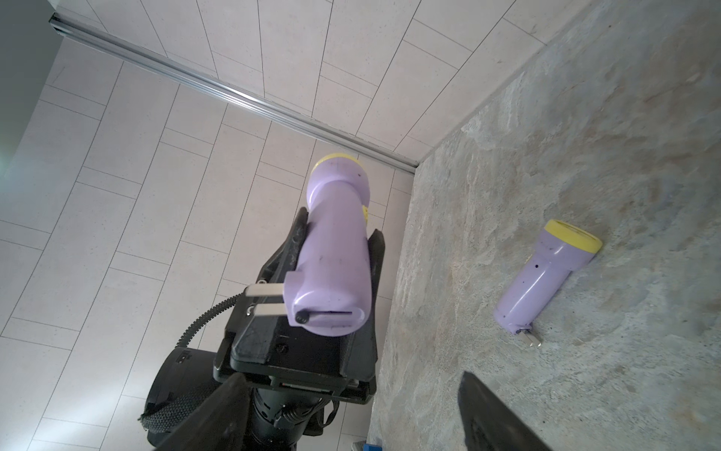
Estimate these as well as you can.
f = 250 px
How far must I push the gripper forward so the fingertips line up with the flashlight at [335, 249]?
Around 55 mm.
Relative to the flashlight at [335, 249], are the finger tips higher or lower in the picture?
Lower.
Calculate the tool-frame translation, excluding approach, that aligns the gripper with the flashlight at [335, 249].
8 mm to the left, 23 mm up.
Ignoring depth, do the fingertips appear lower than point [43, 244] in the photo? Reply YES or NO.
YES.
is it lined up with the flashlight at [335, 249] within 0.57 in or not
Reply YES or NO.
NO.
